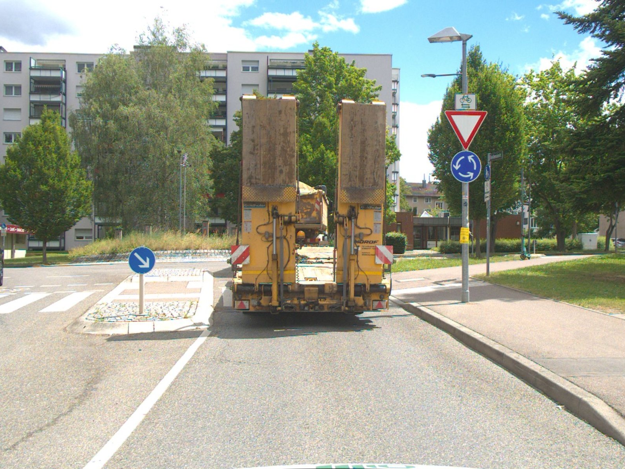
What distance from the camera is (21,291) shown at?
16.8 metres

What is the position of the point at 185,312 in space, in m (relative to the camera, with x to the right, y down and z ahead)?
(-2.11, 1.23, 10.58)

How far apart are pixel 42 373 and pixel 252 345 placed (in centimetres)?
280

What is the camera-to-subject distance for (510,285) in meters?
15.0

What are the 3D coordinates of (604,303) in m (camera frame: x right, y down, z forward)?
(5.45, 1.22, 11.61)

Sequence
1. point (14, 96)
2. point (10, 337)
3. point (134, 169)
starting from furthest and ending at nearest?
point (14, 96), point (134, 169), point (10, 337)

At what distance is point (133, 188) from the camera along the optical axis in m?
53.8

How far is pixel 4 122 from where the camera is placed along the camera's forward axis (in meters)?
77.3

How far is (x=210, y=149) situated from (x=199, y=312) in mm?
46990

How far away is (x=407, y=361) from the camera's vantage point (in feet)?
25.1

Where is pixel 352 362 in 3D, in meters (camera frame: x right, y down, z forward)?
(0.48, 1.44, 7.46)

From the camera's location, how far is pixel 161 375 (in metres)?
6.88

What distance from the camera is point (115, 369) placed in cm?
716

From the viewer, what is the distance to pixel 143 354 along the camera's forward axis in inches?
316

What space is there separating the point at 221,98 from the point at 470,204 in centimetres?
4987

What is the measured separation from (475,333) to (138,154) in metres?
47.5

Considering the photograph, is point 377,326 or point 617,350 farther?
point 377,326

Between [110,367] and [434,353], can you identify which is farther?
[434,353]

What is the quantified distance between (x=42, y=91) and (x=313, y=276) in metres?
78.1

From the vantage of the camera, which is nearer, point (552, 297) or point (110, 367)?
point (110, 367)

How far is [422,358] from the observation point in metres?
7.85

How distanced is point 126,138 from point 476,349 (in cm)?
4895

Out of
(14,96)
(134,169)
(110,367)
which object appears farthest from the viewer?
(14,96)
